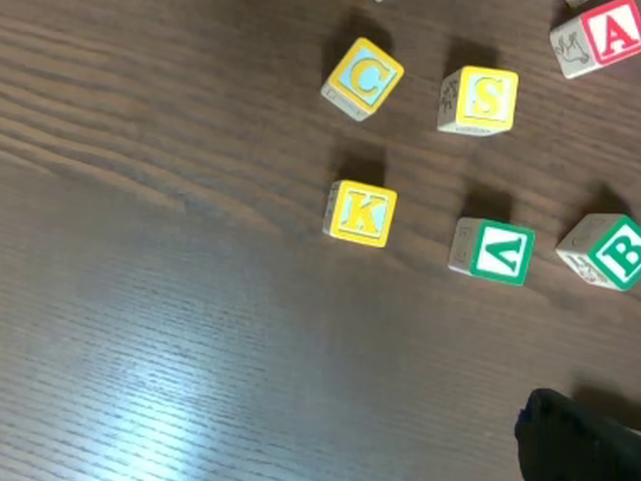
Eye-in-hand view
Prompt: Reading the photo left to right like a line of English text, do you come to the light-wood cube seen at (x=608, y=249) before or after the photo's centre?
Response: after

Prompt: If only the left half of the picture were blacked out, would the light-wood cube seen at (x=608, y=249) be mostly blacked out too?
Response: no

